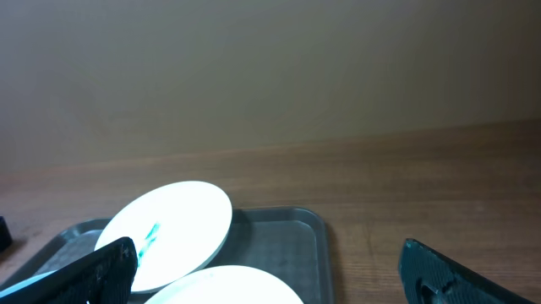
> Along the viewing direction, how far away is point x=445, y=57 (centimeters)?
The depth is 52 centimeters.
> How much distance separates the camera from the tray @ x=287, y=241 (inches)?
14 inches.
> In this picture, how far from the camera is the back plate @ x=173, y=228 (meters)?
Roughly 0.39 meters from the viewpoint.
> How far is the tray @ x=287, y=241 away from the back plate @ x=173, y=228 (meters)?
It comes to 0.17 meters.
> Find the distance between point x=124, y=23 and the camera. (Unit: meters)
The depth is 0.55 meters.
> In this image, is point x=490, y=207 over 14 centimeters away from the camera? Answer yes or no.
yes
